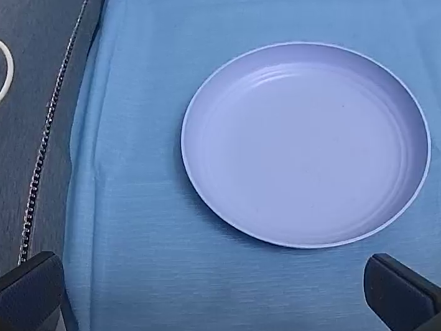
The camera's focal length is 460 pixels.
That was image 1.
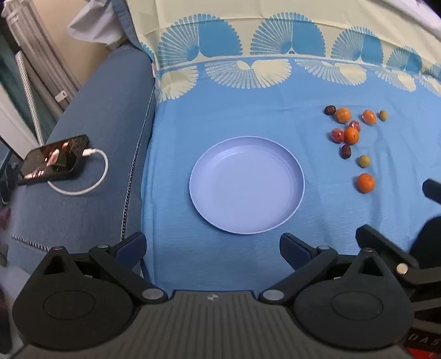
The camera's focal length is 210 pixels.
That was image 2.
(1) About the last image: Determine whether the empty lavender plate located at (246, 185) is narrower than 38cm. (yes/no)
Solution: Yes
